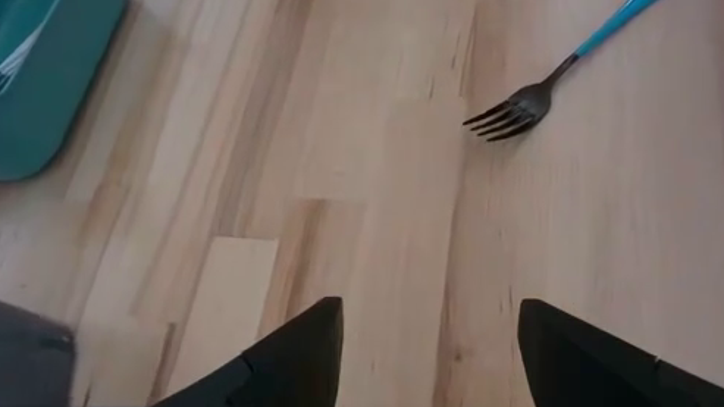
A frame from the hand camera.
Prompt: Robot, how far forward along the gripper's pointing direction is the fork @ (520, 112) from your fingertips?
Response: The fork @ (520, 112) is 6.4 in ahead.

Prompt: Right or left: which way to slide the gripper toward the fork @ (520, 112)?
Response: The answer is right.

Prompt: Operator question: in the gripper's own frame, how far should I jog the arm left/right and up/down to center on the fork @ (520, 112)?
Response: Go 2.2 in right and 1.4 in up.

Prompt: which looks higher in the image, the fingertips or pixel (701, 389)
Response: The fingertips are higher in the image.

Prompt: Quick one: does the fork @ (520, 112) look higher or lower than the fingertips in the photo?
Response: In the photo, the fork @ (520, 112) appears higher than the fingertips.

